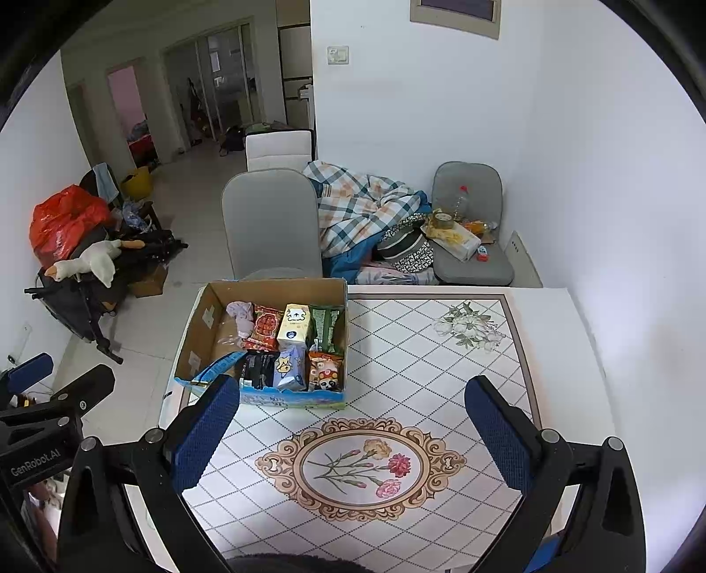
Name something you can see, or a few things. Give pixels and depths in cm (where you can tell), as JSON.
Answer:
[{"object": "patterned table", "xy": [419, 378], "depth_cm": 53.5}, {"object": "cardboard box", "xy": [201, 326], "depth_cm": 53.3}, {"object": "white wall", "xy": [618, 220]}]

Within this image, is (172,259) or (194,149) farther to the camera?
(194,149)

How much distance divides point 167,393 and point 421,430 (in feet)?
1.854

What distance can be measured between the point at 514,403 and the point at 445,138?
1088 millimetres

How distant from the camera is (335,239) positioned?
107.2cm

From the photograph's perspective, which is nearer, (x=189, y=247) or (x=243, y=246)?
(x=243, y=246)

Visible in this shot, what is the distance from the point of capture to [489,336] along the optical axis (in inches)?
23.29

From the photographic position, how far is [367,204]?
114.4 cm

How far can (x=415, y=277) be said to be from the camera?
1.196 m

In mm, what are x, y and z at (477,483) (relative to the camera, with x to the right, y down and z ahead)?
(242, 352, 389)

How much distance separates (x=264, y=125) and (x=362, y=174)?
9.705 feet

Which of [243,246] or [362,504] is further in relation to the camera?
[243,246]

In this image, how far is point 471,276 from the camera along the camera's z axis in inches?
42.89

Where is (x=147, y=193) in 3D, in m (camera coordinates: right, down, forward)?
(-2.592, -1.356, 2.560)

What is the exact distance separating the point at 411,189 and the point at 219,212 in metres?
1.765

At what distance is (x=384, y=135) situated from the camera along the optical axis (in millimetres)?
1040

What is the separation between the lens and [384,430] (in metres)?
0.470

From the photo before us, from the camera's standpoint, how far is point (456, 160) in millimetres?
1088
